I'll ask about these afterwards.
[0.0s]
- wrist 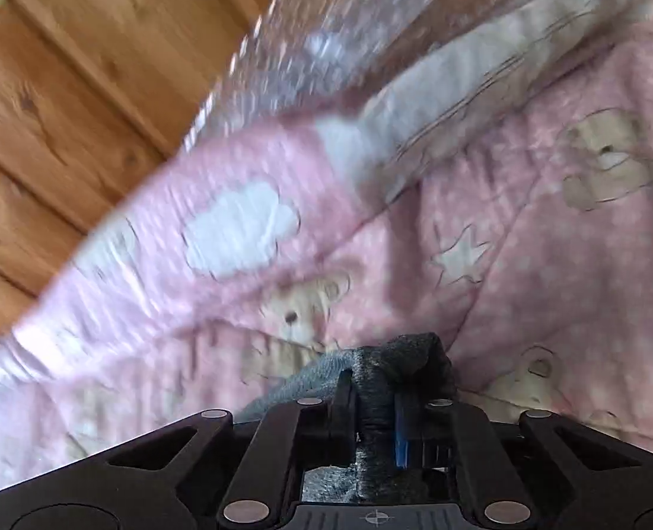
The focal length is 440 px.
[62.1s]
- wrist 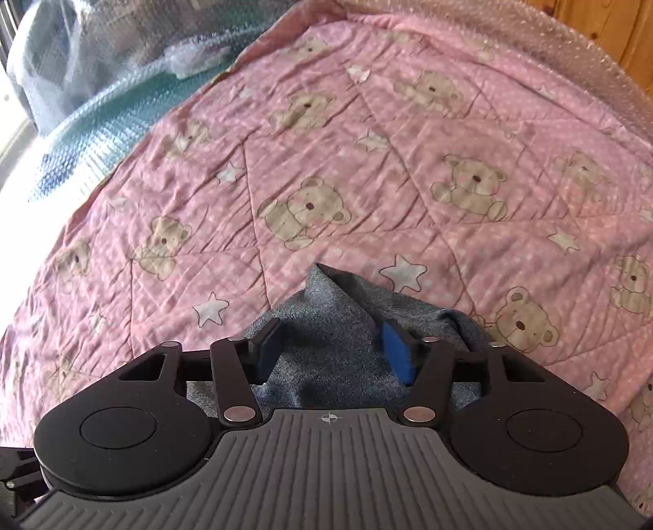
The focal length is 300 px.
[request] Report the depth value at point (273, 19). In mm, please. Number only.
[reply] 316
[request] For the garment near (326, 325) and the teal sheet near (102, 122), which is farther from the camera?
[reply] teal sheet
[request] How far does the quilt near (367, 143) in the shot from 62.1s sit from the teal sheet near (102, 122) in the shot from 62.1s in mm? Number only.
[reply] 437
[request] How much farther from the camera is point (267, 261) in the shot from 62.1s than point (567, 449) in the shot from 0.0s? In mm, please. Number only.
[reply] 137
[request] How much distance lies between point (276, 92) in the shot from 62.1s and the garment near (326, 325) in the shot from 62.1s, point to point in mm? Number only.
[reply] 262
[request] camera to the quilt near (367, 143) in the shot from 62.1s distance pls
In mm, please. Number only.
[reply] 235
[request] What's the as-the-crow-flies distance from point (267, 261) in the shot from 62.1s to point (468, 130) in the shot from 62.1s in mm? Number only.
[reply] 201
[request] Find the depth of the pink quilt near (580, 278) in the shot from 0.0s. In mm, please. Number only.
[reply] 137
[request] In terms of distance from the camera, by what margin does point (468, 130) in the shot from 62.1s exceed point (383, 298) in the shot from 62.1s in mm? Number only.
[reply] 74
